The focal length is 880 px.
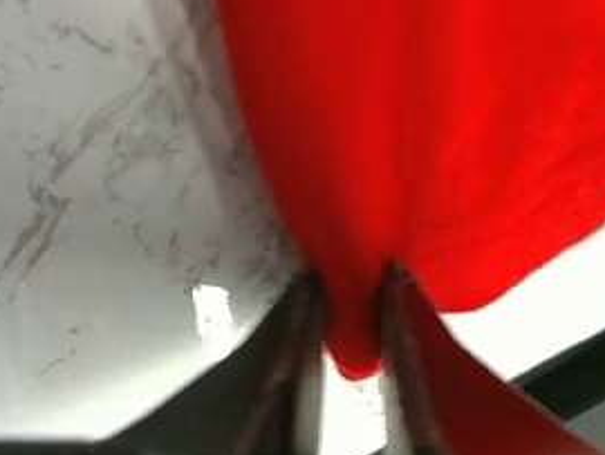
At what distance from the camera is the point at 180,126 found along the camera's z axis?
119 millimetres

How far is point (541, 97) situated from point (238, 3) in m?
0.063

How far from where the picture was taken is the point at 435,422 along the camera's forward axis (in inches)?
3.38

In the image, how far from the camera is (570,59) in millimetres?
147

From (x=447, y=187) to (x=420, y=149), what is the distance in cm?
1.2

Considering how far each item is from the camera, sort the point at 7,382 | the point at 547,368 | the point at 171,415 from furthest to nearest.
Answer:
the point at 547,368, the point at 7,382, the point at 171,415

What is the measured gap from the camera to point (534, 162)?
6.20 inches

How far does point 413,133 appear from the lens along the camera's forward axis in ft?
0.448

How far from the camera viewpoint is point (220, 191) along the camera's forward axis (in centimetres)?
13.0

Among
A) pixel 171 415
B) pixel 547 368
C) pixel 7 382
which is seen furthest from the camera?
pixel 547 368

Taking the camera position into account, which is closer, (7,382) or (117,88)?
(117,88)

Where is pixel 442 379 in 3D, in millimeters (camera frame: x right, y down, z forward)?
(16, 17, 98)

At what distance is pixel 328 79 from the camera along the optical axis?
4.73 inches

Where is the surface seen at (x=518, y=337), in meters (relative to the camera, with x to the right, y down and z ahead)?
(0.051, 0.026, 0.204)

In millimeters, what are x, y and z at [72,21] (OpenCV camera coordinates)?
(-26, -24, 102)

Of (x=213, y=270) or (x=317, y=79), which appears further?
(x=213, y=270)

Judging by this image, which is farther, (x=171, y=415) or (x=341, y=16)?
(x=341, y=16)

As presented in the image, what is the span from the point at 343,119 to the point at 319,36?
1.4 centimetres

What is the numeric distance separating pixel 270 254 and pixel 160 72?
4.2cm

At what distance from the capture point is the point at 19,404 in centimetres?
13.8

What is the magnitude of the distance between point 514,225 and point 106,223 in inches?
3.14

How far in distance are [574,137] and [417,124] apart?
0.041 m

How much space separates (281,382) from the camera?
3.83 inches
